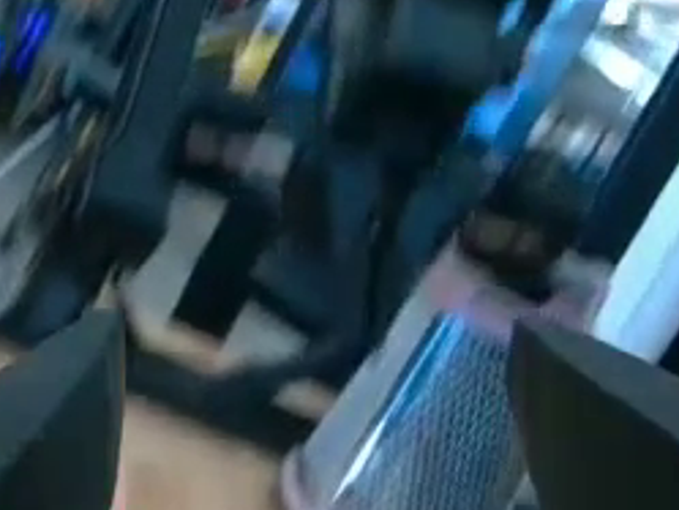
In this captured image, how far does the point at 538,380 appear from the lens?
103 mm

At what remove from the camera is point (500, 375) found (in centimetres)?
60.0

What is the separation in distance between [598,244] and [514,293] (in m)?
0.123

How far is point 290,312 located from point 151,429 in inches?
13.72

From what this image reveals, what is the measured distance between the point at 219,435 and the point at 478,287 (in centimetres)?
24.2

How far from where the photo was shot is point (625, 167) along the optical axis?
2.255ft

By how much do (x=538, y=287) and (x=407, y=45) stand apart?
279 millimetres

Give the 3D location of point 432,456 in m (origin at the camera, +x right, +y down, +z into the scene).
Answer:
(0.060, 0.134, 0.609)

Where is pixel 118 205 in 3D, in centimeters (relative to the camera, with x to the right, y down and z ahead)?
(-16.0, -3.6, 62.4)

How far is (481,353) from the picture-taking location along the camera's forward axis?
595 millimetres

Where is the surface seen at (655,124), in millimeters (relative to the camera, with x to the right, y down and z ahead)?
(233, -99, 681)

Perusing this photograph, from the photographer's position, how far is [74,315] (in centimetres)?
67.0

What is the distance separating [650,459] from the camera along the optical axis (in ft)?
0.268

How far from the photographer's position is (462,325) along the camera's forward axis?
59.3 cm

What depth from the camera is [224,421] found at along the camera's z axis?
2.312ft

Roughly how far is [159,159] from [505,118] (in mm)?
938

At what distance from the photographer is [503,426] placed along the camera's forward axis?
0.614 meters

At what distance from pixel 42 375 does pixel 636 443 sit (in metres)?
0.055
